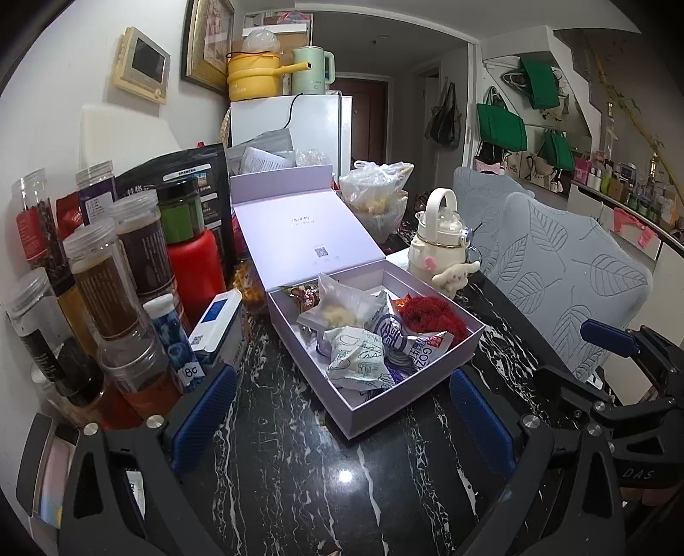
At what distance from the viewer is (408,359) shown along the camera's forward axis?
0.307 m

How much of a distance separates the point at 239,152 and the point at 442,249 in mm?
560

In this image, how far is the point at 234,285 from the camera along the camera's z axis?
432 millimetres

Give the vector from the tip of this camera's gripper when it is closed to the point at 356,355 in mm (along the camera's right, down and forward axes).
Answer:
(17, 33, 134)

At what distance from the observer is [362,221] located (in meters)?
0.596

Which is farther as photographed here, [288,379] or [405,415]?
[288,379]

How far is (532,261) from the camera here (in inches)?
19.51

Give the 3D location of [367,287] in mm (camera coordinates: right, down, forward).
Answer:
(48, -3, 472)

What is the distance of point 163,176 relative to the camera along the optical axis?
317 millimetres

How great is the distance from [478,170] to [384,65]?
2132 millimetres

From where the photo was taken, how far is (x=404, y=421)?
0.262 meters

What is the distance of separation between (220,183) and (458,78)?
2254 mm

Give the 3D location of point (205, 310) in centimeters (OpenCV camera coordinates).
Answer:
(-18.7, 2.9, 33.0)

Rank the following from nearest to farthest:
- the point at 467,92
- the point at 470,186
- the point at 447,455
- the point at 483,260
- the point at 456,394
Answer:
the point at 456,394 < the point at 447,455 < the point at 483,260 < the point at 470,186 < the point at 467,92

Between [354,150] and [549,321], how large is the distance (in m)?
3.803

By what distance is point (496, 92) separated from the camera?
134.7 cm

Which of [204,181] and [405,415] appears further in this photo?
[204,181]

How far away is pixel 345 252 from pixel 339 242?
2.5cm

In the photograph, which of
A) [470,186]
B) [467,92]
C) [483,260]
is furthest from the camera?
[467,92]

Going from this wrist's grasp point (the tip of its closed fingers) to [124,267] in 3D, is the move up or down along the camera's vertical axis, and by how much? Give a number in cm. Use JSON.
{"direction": "up", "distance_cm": 5.6}

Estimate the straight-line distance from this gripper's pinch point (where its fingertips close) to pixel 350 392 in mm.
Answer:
184

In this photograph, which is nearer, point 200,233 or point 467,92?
point 200,233

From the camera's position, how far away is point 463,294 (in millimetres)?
478

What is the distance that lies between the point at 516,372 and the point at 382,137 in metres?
4.012

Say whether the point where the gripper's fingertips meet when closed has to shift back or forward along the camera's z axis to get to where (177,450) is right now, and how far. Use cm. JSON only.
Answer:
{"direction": "back", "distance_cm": 7.3}

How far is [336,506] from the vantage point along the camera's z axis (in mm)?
181

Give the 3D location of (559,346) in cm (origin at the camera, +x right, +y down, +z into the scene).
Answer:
(45.0, 11.7, 39.2)
